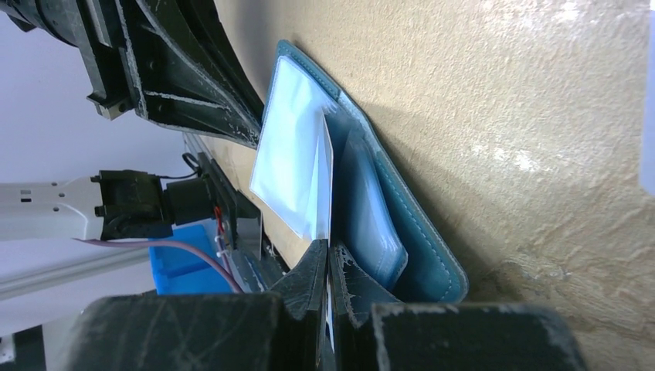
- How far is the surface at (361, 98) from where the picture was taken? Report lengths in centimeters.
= 14.2
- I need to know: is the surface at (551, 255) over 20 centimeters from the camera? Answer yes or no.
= No.
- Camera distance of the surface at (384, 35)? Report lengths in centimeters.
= 12.2
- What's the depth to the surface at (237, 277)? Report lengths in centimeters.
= 49.4
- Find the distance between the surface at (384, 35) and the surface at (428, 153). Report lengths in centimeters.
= 4.6
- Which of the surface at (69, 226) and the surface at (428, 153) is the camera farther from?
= surface at (69, 226)
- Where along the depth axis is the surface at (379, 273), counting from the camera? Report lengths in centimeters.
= 11.7
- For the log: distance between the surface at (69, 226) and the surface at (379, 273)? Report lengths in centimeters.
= 40.7
